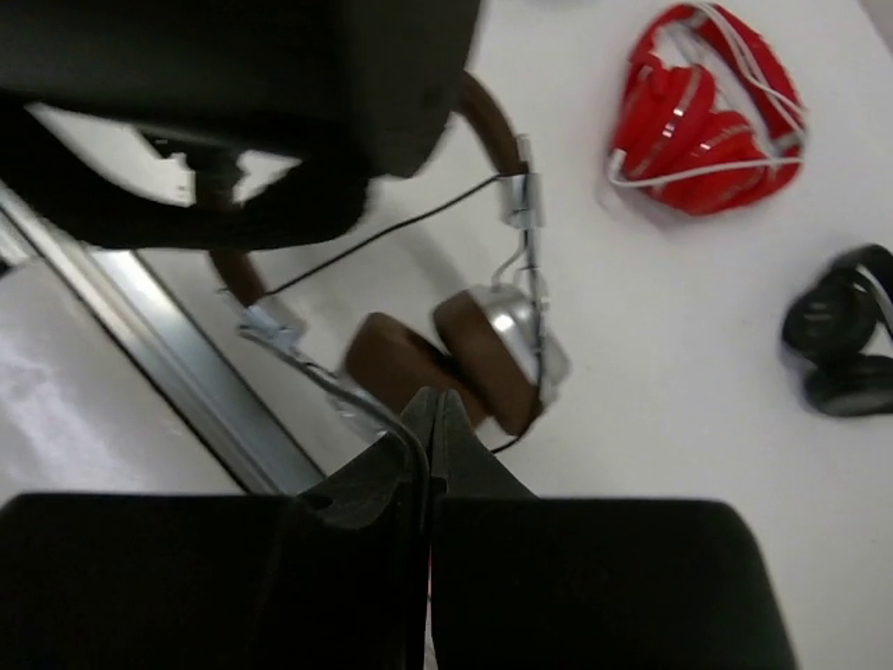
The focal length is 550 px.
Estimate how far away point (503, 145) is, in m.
0.24
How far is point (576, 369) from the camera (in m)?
0.41
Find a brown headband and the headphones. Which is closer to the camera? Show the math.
Brown headband: pixel (479, 108), depth ≈ 23.1 cm
Headphones: pixel (832, 320), depth ≈ 44.1 cm
Comparison: 23.1 < 44.1
Answer: brown headband
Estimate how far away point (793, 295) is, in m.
0.49
